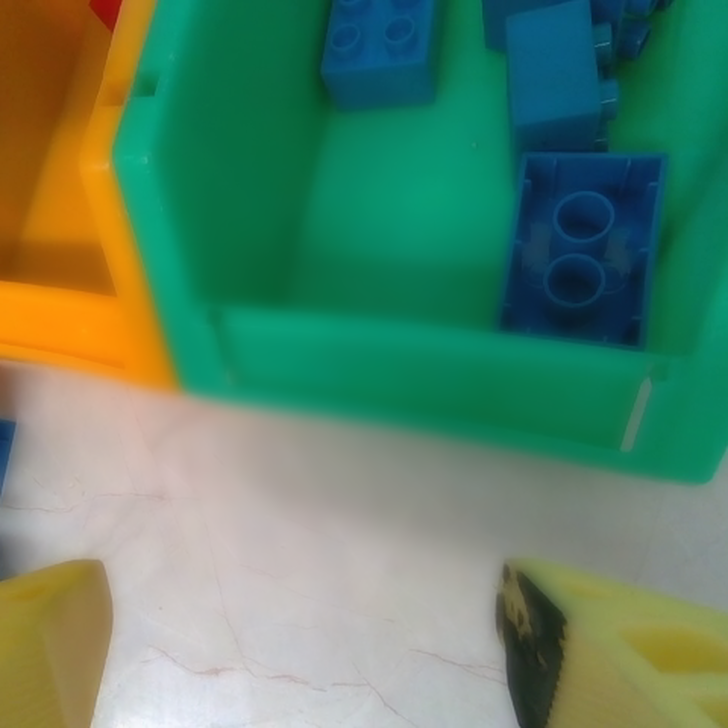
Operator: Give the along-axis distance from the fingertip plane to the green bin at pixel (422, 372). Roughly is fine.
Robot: 2 inches.
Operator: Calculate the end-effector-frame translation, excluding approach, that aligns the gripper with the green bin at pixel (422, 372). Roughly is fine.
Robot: Right by 1 inch, up by 1 inch.
